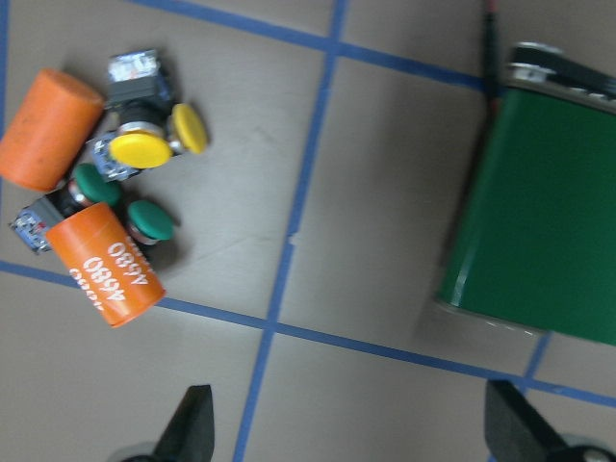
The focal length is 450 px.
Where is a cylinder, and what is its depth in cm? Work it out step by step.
Position in the image: (61, 110)
Opposite edges: (18, 185), (77, 80)
Apparent span = √((77 − 18)² + (185 − 80)²) = 120 px
True span ≈ 8.7 cm
Depth = focal length × true span / apparent span = 450 × 8.7 / 120 = 32.6 cm
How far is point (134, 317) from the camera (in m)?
0.308
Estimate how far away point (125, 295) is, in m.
0.305
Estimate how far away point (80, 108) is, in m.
0.312
